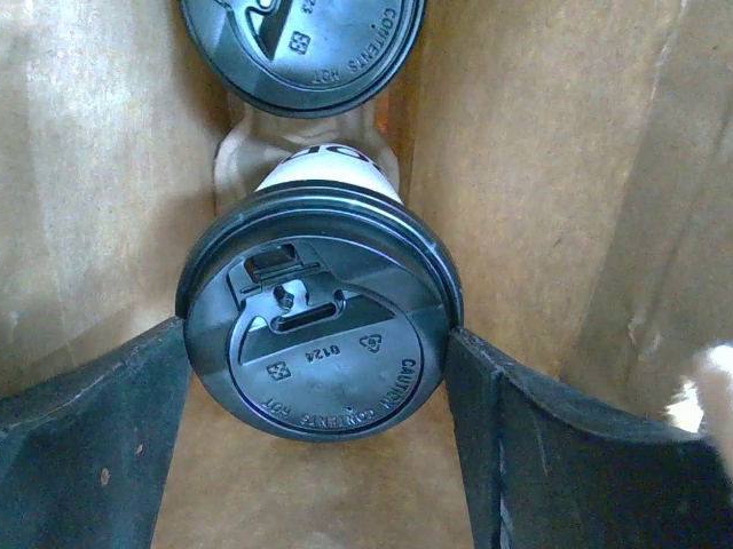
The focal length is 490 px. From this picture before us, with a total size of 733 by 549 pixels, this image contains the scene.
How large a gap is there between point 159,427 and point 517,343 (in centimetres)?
11.7

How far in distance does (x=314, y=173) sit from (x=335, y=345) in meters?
0.054

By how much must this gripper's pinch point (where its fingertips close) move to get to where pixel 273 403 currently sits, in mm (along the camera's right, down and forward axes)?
(-13, 22, 0)

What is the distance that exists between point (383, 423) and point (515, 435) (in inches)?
2.77

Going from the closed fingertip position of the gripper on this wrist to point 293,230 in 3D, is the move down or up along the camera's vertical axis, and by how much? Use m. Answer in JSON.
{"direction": "up", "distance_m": 0.028}

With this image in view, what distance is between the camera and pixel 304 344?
5.44 inches

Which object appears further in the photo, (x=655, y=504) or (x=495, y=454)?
(x=495, y=454)

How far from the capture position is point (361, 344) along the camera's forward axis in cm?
13.8

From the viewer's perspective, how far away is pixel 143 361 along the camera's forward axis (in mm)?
108

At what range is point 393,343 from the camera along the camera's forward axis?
0.138 m

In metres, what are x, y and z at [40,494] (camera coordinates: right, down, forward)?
(-0.049, 0.033, 0.071)

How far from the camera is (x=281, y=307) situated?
13.3 centimetres

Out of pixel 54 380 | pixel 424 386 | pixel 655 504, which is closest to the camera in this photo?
pixel 655 504

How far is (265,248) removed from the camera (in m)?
0.124

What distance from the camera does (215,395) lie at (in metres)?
0.148

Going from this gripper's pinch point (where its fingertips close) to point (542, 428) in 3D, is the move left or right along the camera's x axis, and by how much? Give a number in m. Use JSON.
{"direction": "right", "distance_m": 0.042}

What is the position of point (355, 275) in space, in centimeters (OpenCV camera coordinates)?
(-0.3, 0.0, 12.8)

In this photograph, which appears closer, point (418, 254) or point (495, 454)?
point (495, 454)

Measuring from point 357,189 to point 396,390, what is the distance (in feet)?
0.195

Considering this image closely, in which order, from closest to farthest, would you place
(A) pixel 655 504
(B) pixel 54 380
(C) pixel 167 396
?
(A) pixel 655 504 < (B) pixel 54 380 < (C) pixel 167 396

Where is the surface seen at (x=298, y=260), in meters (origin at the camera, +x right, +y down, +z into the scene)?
(-0.018, -0.004, 0.126)

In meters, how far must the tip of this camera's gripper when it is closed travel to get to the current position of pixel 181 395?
0.043

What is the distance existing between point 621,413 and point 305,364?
84mm

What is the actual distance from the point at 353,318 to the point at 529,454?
0.063 meters

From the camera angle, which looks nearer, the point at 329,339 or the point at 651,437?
the point at 651,437

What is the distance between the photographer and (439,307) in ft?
0.437

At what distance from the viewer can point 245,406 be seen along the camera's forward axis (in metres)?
0.150
